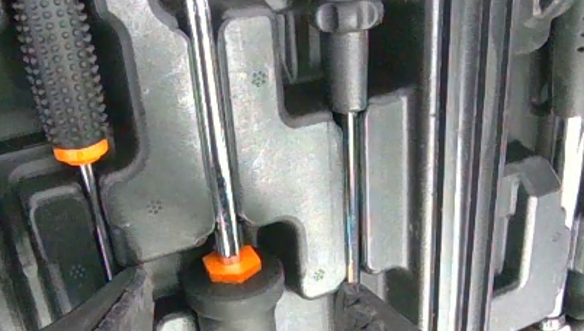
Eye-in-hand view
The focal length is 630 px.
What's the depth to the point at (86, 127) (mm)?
Approximately 125 millimeters.
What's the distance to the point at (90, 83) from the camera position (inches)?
Approximately 4.8 inches.
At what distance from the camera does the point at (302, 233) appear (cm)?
Approximately 16.0 centimeters.
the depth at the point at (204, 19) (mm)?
Approximately 129 millimeters.
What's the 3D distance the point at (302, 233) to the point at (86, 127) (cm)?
Approximately 6.2 centimeters.
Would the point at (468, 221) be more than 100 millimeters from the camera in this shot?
Yes.
